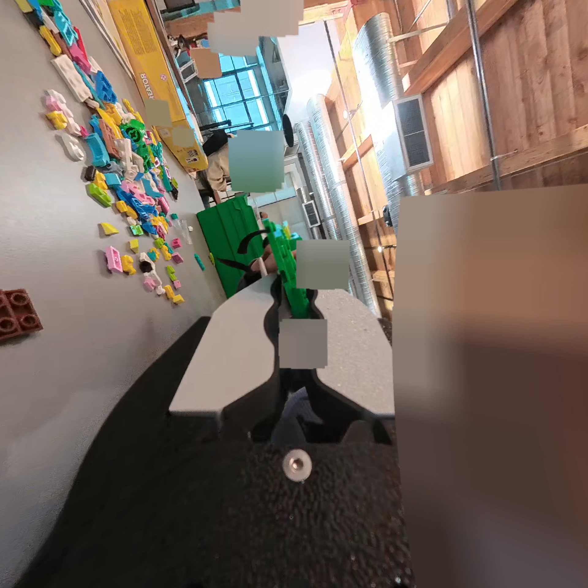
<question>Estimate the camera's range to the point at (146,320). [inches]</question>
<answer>approximately 7.0 in</answer>
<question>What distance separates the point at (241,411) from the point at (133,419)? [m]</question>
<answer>approximately 0.026 m</answer>
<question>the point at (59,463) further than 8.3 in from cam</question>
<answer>nope</answer>
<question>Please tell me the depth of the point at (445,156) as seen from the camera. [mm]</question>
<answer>approximately 3037 mm</answer>
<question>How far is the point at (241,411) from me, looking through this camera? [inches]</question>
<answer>approximately 2.6 in</answer>
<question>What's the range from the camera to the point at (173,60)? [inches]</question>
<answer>approximately 73.3 in</answer>
